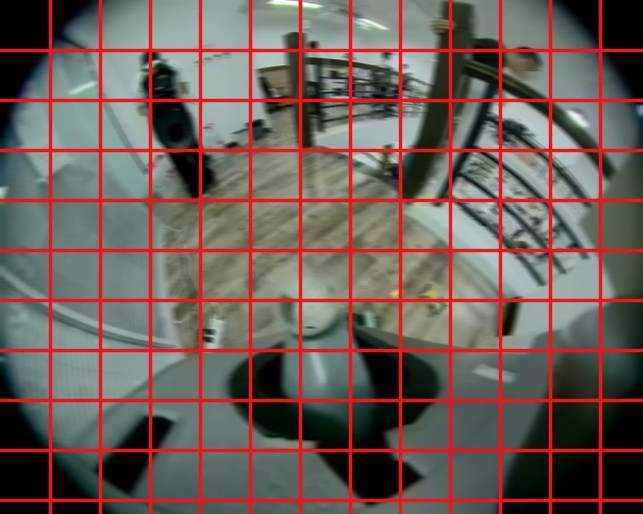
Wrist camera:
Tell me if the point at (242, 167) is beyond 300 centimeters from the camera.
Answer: no
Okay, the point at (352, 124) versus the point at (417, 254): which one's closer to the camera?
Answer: the point at (417, 254)
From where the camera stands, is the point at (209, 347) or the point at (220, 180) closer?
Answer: the point at (209, 347)
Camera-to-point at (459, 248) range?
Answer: 85.2 centimeters
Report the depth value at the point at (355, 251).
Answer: 91.4 centimeters
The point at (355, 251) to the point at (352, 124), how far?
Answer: 241.2 centimeters
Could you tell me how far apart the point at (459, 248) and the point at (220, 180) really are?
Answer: 243.7 centimeters
